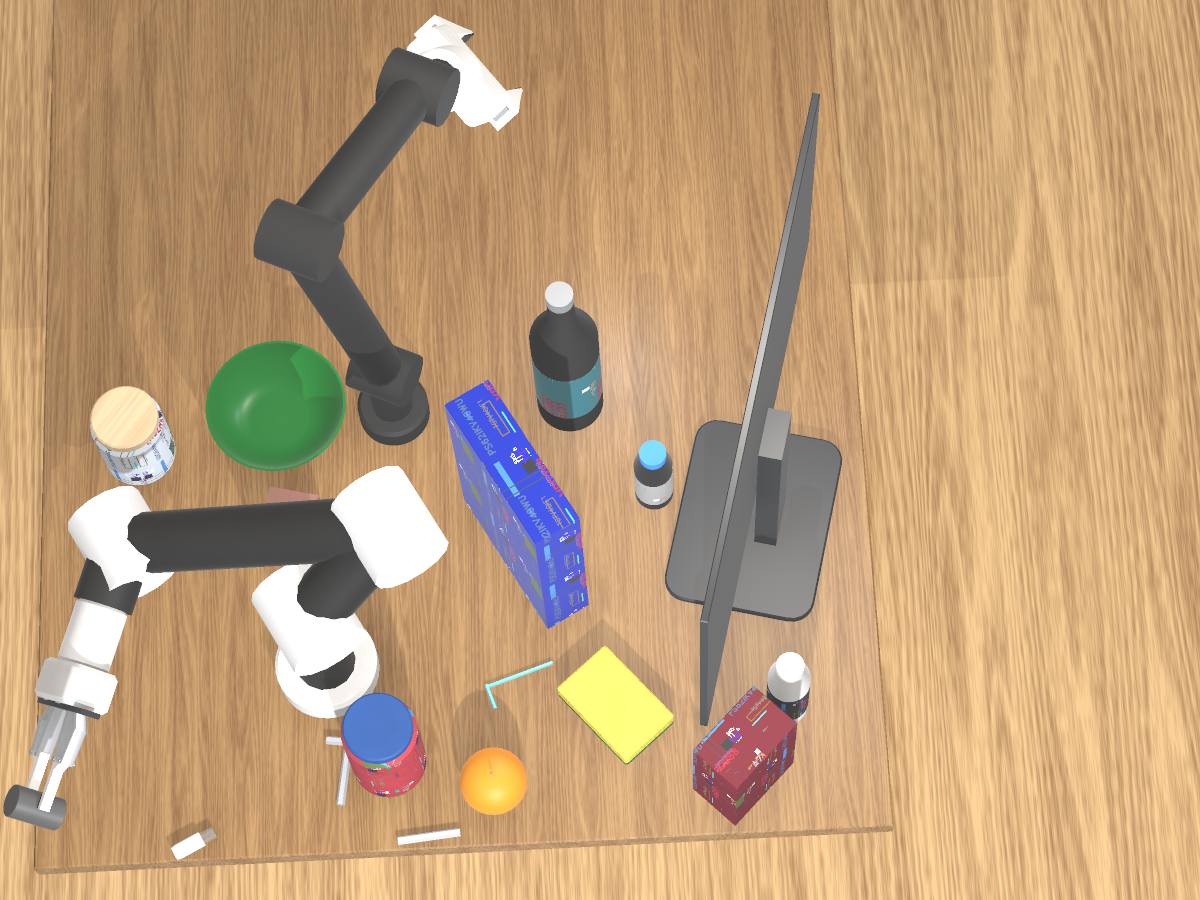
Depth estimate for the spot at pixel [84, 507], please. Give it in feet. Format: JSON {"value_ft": 10.9}
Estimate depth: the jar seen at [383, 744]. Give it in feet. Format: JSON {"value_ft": 10.7}
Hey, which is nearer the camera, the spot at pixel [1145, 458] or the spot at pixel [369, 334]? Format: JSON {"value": "spot at pixel [369, 334]"}
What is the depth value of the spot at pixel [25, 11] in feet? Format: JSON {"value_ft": 15.7}
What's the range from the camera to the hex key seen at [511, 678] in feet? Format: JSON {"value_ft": 11.3}
